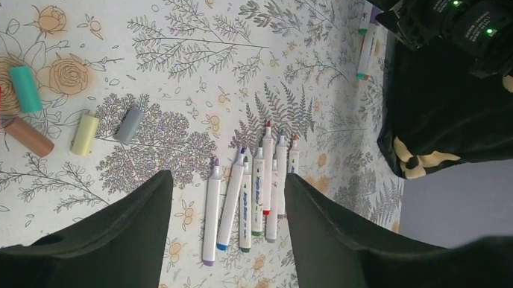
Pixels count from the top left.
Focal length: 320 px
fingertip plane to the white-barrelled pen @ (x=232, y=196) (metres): 0.09
